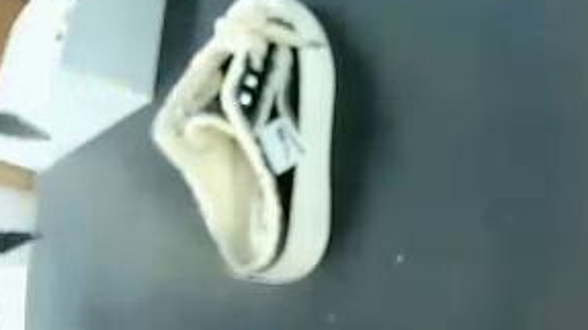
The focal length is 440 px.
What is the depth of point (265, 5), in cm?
35.0
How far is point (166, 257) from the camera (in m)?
0.456
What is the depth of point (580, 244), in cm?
19.9
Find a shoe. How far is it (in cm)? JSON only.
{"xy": [242, 126], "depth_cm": 28.5}
